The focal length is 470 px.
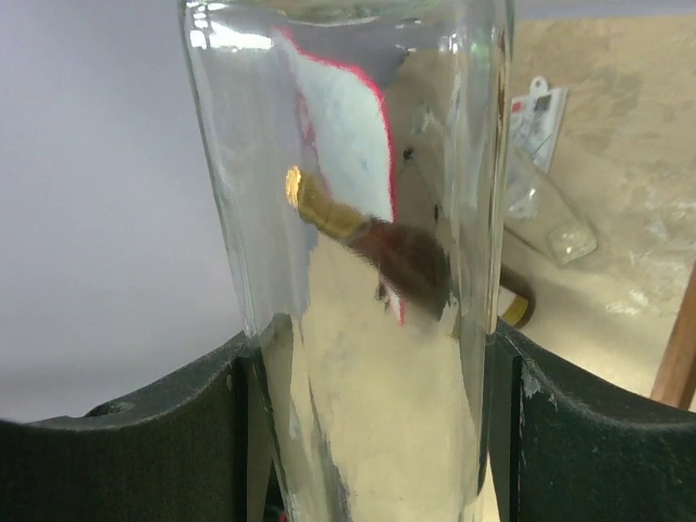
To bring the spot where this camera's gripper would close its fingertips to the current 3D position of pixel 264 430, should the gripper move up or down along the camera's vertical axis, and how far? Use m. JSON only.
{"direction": "down", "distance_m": 0.021}

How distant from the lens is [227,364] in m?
0.10

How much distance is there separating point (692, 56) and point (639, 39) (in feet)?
0.23

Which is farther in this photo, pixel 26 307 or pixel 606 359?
pixel 26 307

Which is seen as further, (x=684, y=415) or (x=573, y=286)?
(x=573, y=286)

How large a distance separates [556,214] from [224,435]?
528 mm

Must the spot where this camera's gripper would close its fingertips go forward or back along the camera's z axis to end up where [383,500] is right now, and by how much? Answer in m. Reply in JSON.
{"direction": "back", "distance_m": 0.028}

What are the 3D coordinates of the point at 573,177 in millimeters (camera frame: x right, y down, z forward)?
(264, -97, 532)

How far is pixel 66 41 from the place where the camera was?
0.64 meters

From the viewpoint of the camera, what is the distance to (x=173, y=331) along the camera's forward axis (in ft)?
2.77

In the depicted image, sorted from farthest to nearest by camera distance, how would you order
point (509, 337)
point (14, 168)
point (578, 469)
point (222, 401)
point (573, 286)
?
point (14, 168) > point (573, 286) > point (509, 337) > point (222, 401) > point (578, 469)

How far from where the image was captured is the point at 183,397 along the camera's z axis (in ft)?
0.26

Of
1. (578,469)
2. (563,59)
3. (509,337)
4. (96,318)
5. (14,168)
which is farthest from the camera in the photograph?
(96,318)

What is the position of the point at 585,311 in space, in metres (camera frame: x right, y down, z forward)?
(0.248, 0.053, 0.473)

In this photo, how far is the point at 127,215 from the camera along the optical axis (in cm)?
74.3

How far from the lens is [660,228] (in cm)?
44.2

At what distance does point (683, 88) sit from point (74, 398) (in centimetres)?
95.1

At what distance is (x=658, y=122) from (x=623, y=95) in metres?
0.06

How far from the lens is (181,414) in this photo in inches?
2.78

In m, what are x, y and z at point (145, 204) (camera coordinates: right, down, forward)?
(-0.310, -0.086, 0.752)

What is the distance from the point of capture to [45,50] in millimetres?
627

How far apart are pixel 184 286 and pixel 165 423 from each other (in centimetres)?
80.4

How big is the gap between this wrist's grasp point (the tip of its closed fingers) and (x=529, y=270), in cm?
43.7

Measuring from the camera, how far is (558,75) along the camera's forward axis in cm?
59.3

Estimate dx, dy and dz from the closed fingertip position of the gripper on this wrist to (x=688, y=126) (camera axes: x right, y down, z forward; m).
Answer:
(0.337, -0.155, 0.303)

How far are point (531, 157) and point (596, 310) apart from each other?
218 millimetres

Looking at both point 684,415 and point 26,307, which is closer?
point 684,415
